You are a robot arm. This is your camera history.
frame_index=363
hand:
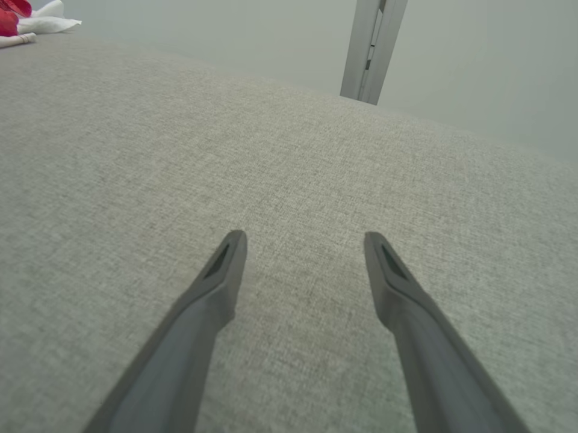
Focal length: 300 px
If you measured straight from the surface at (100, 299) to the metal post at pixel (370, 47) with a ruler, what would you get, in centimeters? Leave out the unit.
55.8
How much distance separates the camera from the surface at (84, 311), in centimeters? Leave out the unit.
9.8
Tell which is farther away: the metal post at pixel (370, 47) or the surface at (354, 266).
metal post at pixel (370, 47)
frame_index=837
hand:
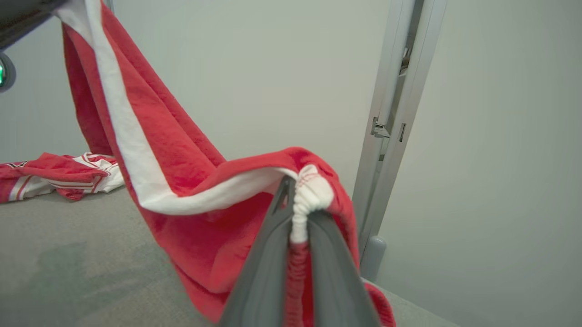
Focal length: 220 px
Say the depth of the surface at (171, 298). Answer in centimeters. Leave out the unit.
21.0
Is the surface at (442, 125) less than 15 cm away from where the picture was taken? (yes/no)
no
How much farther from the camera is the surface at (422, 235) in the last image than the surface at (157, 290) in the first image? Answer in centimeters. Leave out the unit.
34.4
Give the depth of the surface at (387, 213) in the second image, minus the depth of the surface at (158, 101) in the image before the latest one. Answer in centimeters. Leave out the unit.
25.9
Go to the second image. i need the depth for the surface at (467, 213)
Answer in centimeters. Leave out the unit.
39.6
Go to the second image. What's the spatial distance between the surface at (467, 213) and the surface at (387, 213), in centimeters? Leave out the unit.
13.8
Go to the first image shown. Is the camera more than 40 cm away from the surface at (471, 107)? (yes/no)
yes
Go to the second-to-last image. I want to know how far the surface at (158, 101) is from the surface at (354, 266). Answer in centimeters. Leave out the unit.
18.7
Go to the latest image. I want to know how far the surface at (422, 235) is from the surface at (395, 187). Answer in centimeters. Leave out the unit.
11.0
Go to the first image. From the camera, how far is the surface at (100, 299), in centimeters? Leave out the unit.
10.2
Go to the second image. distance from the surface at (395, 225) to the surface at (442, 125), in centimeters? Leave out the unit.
22.1
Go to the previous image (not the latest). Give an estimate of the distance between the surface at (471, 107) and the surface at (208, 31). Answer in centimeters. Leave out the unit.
52.2
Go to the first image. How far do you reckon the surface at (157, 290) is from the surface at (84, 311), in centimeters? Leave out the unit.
2.3
